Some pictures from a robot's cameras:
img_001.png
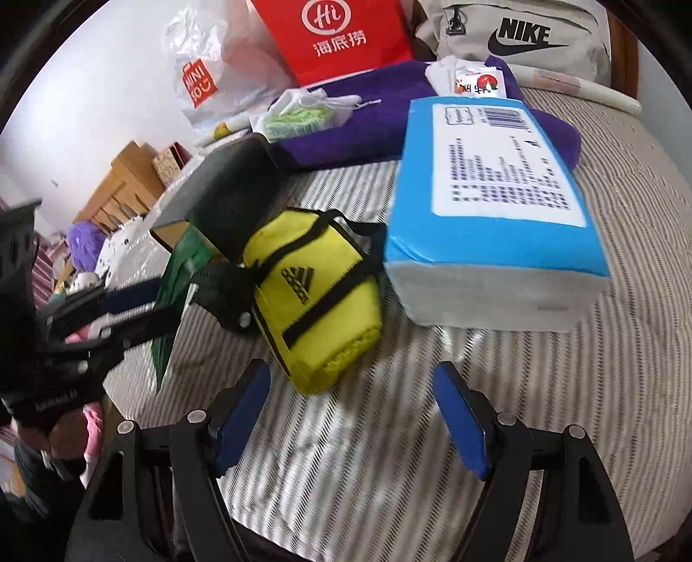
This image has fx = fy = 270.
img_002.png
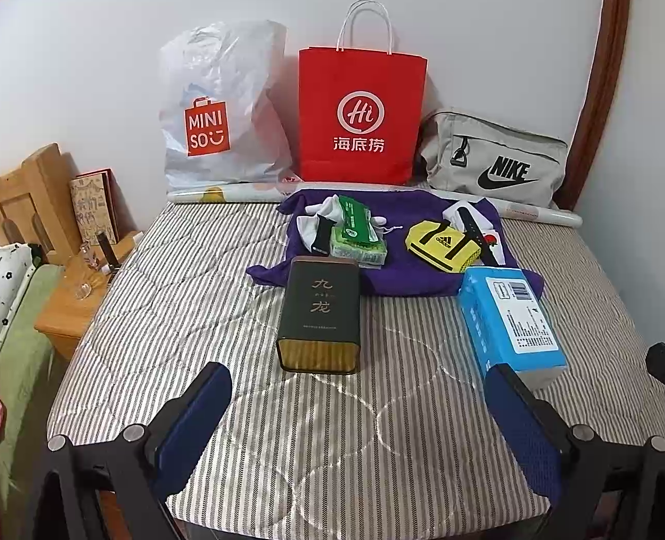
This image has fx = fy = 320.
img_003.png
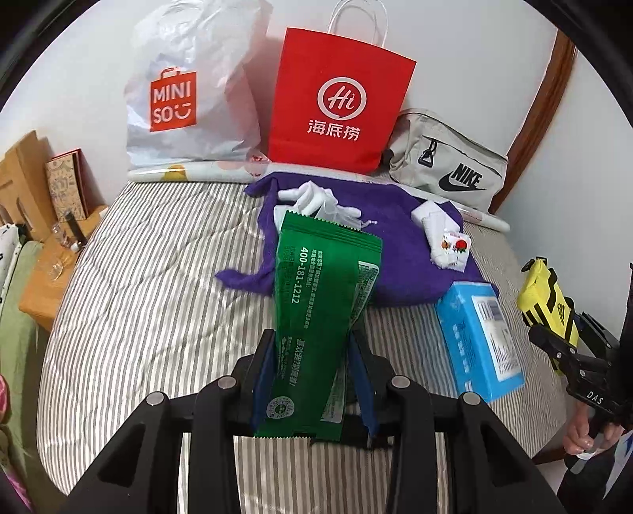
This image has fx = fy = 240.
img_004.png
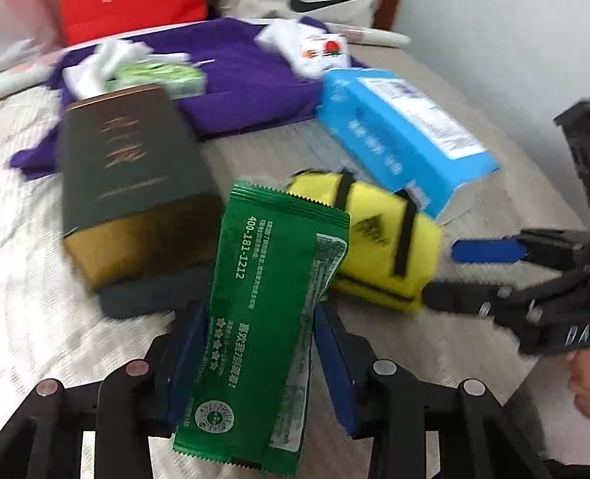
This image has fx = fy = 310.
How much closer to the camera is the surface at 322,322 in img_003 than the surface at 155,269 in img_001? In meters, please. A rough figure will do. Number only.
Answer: 0.17
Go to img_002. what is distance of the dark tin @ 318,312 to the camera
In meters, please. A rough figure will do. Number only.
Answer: 0.31
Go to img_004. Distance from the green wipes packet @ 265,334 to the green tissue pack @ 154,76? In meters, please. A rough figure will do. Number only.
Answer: 0.24
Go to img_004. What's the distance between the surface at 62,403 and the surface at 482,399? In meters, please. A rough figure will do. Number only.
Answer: 0.11
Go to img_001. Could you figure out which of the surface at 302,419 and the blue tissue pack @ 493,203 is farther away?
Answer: surface at 302,419
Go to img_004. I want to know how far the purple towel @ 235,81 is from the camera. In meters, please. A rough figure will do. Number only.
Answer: 0.31
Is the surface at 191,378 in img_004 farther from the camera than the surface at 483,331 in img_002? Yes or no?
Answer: no
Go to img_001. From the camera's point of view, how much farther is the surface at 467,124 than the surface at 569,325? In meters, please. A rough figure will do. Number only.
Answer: 0.02
